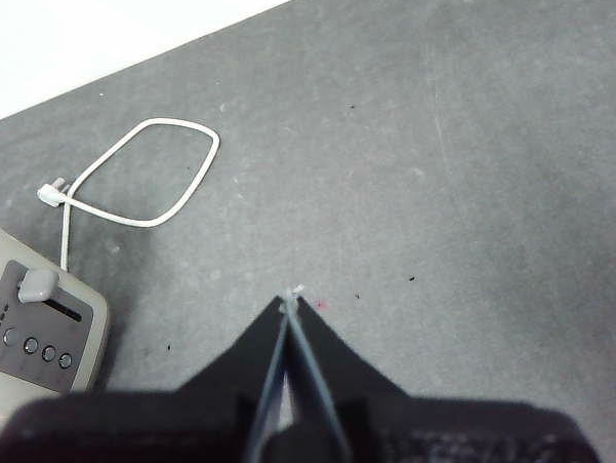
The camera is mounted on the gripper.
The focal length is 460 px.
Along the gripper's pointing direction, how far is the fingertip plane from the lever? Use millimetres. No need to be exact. That'd be 210 mm.
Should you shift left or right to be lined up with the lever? Left, judging by the image.
